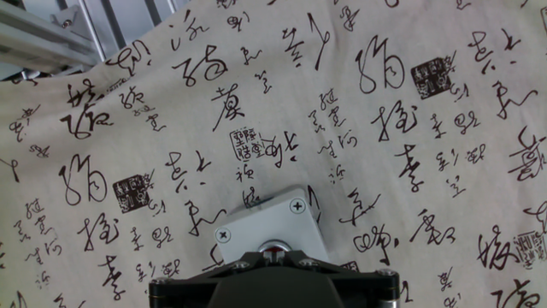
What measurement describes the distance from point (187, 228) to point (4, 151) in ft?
0.57

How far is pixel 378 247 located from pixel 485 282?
104mm

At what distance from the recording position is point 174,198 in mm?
371

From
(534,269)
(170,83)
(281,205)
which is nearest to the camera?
(281,205)

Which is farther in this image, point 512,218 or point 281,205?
point 512,218

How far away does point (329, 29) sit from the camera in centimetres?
34.8

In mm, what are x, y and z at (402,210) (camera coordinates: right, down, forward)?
(117, 48, 360)

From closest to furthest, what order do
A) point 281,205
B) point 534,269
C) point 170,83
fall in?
point 281,205, point 170,83, point 534,269

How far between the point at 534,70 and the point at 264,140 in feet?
0.82

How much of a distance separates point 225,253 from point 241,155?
0.11 m

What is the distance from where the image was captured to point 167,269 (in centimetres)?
37.5

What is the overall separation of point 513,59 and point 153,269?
0.39m

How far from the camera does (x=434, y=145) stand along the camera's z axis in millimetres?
355

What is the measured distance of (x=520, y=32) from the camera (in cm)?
34.5

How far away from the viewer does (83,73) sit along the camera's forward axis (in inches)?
13.41

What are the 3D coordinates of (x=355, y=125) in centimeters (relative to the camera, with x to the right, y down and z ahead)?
(7.3, -3.2, 35.8)

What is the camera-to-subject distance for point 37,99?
0.34m

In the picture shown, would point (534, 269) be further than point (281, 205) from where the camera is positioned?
Yes

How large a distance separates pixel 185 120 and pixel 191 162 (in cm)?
4.1

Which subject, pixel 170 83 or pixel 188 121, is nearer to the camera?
pixel 170 83

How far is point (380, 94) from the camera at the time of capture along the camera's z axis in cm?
35.6

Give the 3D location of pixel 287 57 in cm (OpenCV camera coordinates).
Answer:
(1.0, -9.2, 35.0)

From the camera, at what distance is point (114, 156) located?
373mm
